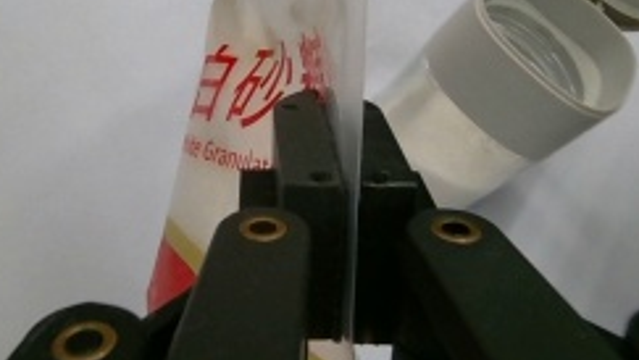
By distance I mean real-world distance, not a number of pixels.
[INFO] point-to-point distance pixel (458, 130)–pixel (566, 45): 2.9 inches
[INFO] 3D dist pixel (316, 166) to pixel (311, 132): 0.5 inches
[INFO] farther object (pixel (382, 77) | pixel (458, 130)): pixel (382, 77)
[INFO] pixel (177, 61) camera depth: 10.9 inches
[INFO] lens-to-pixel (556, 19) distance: 10.8 inches
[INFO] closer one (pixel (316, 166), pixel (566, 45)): pixel (316, 166)
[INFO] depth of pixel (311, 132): 3.9 inches
